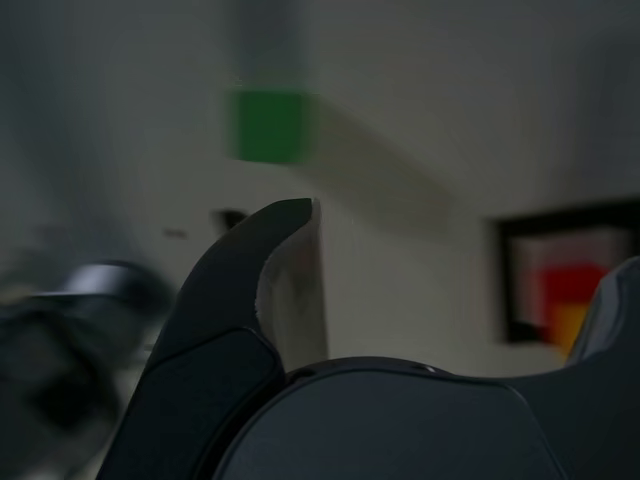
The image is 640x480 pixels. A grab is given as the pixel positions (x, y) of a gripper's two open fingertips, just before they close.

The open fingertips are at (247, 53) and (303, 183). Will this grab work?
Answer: Yes

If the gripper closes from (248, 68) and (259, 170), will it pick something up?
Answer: Yes

